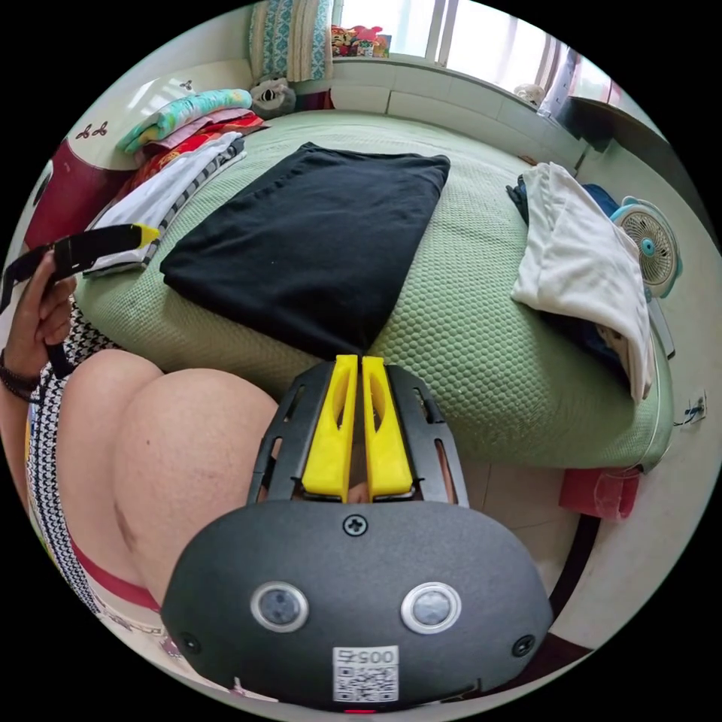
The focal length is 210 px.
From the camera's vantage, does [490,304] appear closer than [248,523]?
No

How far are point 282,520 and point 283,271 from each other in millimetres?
233

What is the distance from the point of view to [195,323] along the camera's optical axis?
214 millimetres

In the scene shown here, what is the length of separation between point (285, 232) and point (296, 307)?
12.7 cm

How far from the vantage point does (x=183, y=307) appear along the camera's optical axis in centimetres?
21.5

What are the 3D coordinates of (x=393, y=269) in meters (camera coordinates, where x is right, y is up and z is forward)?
(0.032, 0.106, 0.218)

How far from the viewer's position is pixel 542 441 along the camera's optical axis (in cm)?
20.2

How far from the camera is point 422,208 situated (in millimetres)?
274

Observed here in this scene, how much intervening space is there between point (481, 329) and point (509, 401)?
0.08 m

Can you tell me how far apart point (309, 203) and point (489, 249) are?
28.4cm

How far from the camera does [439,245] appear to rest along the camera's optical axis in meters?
0.25

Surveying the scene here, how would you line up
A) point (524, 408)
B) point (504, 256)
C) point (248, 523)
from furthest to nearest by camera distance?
point (504, 256), point (524, 408), point (248, 523)

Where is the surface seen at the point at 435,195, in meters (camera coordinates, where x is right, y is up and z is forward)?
(0.126, 0.303, 0.293)

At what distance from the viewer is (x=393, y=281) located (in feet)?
0.70

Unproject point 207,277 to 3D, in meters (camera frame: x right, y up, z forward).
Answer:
(-0.201, 0.112, 0.213)

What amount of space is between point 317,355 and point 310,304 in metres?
0.05

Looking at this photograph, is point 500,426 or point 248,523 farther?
point 500,426

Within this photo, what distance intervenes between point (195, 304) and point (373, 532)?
0.30 m

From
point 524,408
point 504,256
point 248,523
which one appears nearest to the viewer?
point 248,523

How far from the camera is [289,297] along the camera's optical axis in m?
0.20

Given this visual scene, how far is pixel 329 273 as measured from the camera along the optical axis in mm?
212

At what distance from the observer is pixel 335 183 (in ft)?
0.95

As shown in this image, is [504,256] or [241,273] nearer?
[241,273]
